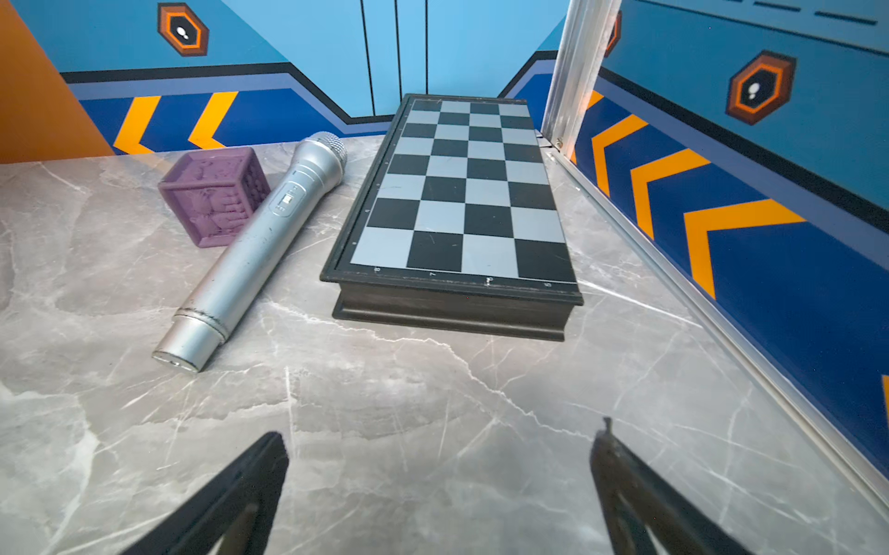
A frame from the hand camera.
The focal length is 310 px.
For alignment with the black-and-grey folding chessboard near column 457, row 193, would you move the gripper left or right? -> Right, judging by the image.
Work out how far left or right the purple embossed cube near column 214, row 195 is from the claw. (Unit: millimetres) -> 171 millimetres left, more or less.
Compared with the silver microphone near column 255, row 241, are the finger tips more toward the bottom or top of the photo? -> The finger tips are nearer the bottom of the photo than the silver microphone near column 255, row 241.
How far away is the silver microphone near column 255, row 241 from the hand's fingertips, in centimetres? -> The fingertips are 19.6 centimetres from the silver microphone near column 255, row 241.
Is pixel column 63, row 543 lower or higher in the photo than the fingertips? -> Pixel column 63, row 543 is lower in the photo.
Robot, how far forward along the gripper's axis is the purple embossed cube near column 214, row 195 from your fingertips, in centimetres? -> It's 17.3 centimetres.
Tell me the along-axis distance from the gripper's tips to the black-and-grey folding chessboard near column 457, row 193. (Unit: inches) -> 7.7 inches ahead.
